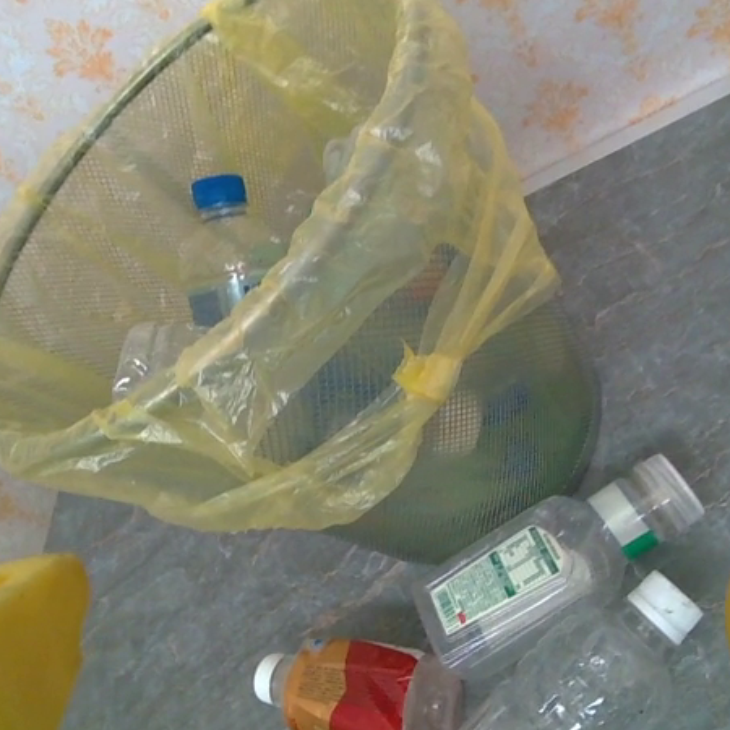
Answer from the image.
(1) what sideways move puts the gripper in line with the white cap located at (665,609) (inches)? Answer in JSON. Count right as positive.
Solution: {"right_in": 4.9}
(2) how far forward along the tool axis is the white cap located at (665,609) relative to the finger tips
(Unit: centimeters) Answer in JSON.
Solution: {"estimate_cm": 14.9}
